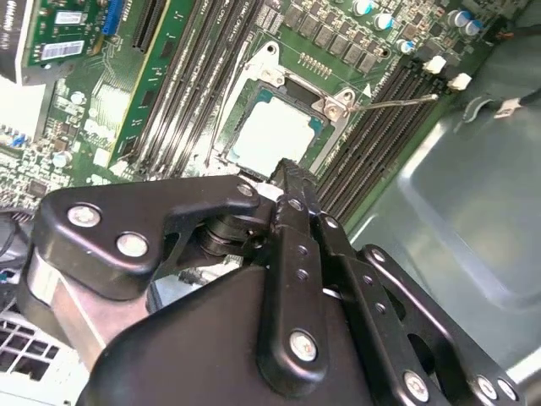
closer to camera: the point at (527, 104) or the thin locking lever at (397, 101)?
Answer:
point at (527, 104)
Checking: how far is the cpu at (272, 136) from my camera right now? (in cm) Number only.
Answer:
21.7
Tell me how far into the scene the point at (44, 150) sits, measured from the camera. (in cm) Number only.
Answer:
22.5
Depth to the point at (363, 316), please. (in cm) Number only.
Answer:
8.0
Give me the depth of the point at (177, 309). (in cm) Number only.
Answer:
6.4
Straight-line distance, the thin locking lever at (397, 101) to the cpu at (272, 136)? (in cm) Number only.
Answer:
8.3
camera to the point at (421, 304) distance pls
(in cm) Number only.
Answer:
10.4
